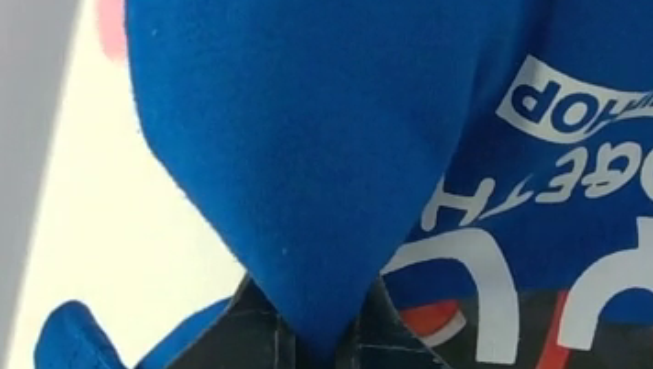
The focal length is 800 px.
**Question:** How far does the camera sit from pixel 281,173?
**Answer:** roughly 10.1 centimetres

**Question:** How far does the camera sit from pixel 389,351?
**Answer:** roughly 9.6 centimetres

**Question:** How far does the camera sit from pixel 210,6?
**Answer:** roughly 9.5 centimetres

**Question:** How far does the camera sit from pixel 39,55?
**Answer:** roughly 46.4 centimetres

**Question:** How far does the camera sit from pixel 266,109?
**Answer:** roughly 9.8 centimetres

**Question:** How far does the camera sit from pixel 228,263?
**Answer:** roughly 34.9 centimetres

